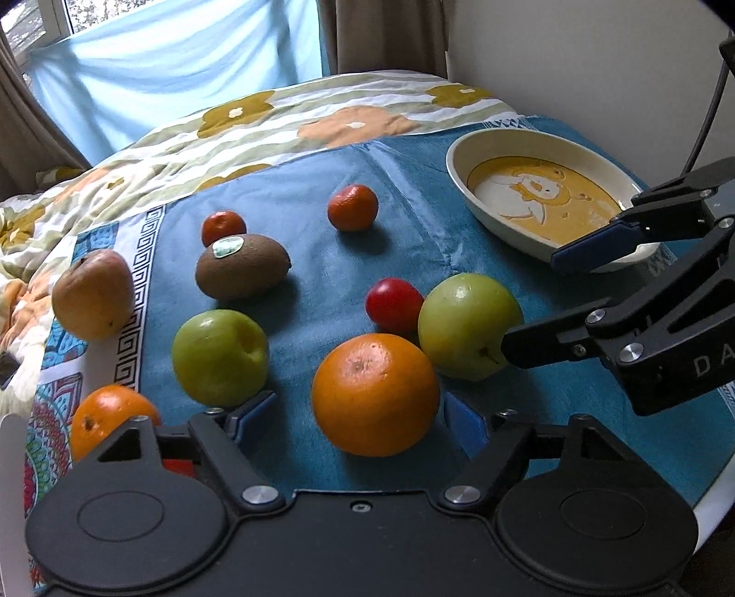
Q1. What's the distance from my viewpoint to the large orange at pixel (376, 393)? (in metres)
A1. approximately 0.127 metres

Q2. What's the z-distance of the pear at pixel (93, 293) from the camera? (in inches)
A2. approximately 7.3 inches

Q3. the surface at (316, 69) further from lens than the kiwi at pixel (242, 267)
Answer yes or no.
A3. yes

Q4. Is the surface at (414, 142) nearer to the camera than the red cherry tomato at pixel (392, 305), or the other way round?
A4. the red cherry tomato at pixel (392, 305)

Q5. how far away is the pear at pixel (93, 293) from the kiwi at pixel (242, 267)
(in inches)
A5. approximately 4.5 inches

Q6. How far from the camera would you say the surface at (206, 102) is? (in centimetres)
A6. approximately 117.9 centimetres

